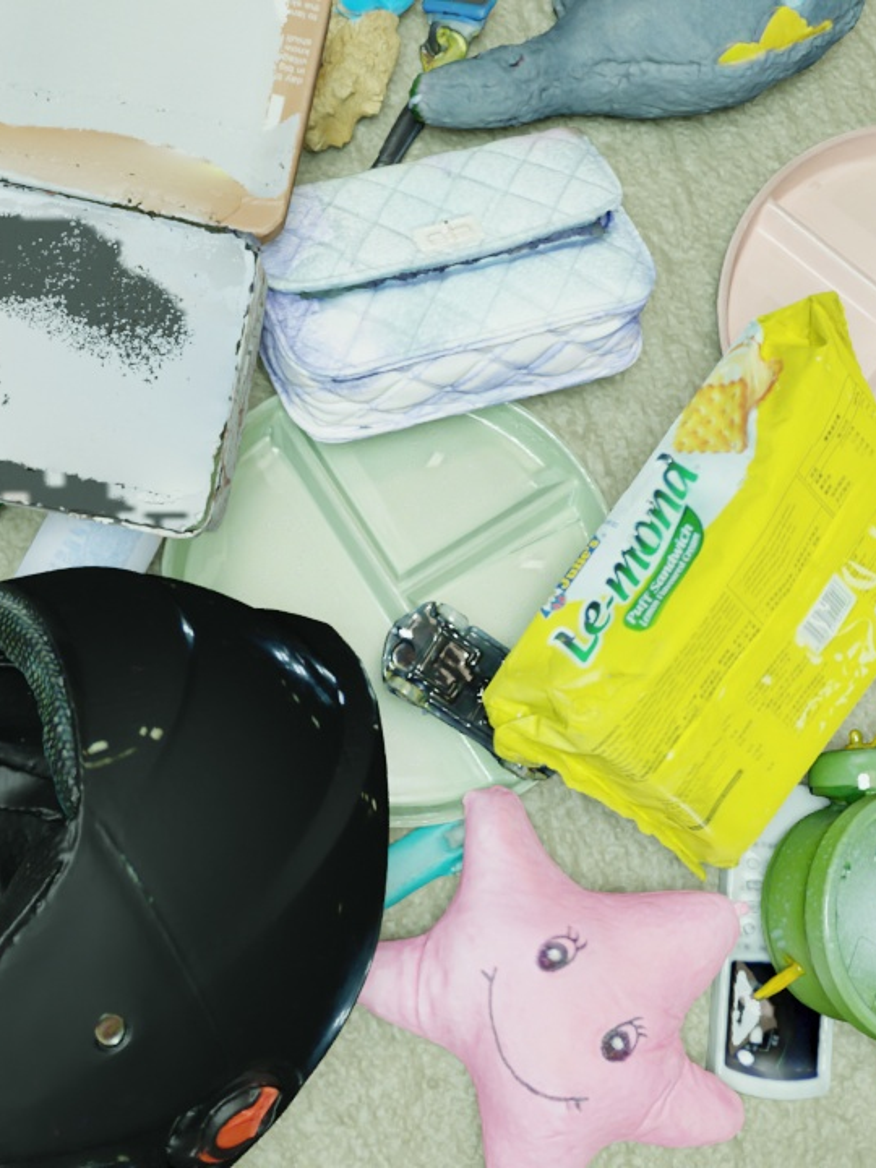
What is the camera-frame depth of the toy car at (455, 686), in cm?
69.8
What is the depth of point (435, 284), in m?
0.691
